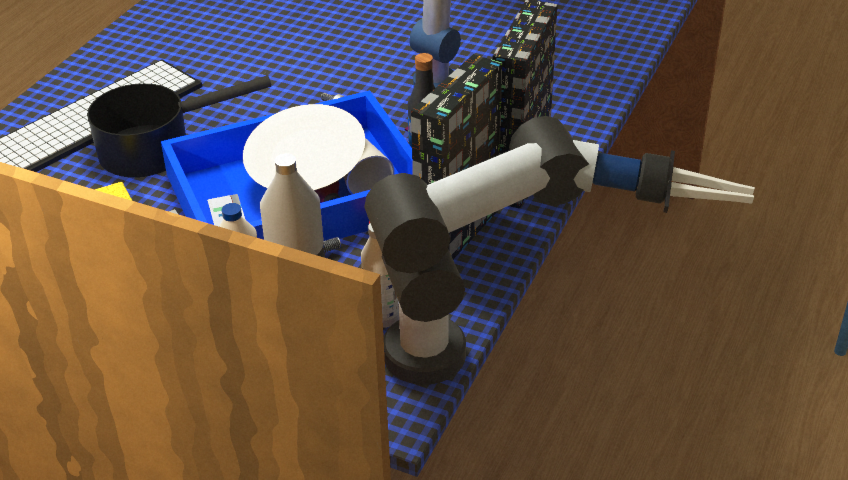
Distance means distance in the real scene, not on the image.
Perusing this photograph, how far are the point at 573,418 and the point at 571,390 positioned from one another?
0.287 ft

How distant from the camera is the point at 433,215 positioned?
5.501ft

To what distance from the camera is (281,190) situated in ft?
5.84

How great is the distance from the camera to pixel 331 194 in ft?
7.03

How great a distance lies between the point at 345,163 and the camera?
215.8 centimetres

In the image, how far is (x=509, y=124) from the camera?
2.07m

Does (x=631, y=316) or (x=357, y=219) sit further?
(x=631, y=316)

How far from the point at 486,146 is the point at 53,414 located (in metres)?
0.79

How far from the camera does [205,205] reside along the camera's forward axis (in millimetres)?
2195

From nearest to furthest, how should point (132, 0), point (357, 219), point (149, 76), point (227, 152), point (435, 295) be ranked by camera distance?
point (435, 295), point (357, 219), point (227, 152), point (149, 76), point (132, 0)

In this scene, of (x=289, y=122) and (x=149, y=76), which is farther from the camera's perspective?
(x=149, y=76)

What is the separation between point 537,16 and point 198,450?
2.987 feet

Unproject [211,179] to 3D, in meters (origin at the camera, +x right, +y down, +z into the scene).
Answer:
(-0.384, -0.109, 2.254)

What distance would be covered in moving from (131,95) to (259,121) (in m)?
0.27

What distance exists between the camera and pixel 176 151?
87.88 inches

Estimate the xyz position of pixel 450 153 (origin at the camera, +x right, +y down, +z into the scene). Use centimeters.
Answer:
(4.1, -13.4, 192.8)

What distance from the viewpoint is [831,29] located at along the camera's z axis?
13.641 feet
